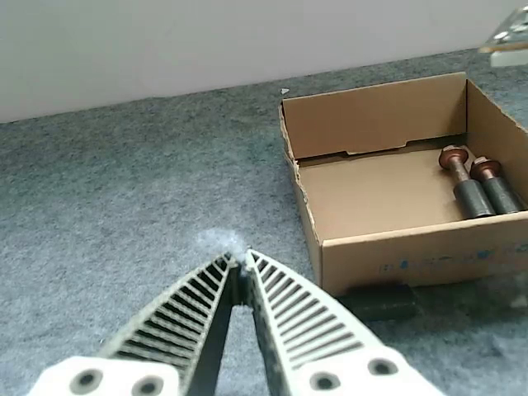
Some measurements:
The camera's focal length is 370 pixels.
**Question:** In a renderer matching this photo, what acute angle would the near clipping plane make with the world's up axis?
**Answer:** 43°

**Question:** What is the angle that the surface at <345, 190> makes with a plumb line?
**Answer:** 89°

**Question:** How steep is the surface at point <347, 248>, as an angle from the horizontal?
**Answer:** 88°

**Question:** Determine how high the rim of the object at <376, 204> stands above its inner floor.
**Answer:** 5.2cm

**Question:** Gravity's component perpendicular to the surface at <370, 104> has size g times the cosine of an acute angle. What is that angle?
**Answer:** 68°

